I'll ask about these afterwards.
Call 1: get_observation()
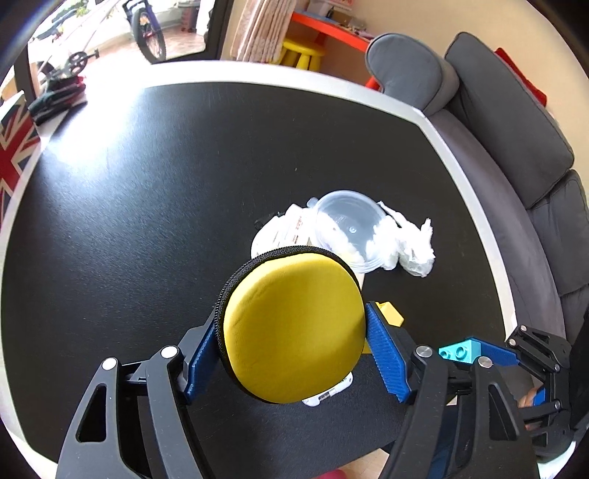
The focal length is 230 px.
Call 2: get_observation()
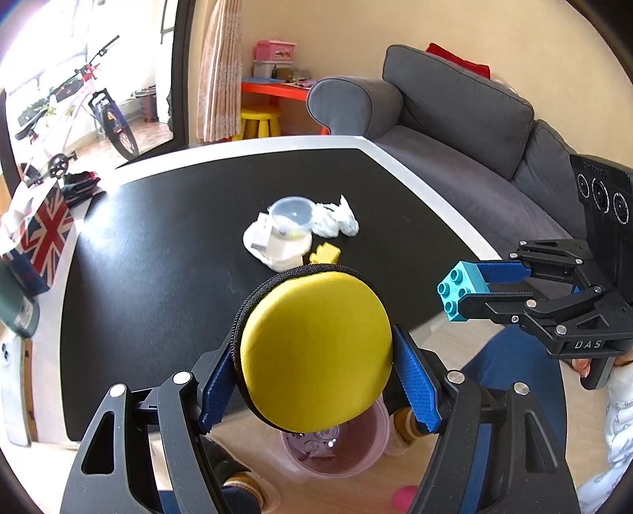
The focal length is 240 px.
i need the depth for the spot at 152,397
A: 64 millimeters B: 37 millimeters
A
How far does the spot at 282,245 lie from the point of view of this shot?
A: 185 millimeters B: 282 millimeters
B
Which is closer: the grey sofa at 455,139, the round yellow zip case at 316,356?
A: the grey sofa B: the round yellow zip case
B
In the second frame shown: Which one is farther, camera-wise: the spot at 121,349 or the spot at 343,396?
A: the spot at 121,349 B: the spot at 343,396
A
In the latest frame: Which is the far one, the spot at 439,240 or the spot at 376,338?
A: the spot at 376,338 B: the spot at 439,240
B
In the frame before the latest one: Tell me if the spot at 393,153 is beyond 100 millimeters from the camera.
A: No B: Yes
B
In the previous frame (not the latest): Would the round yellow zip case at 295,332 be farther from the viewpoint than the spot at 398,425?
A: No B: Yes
A
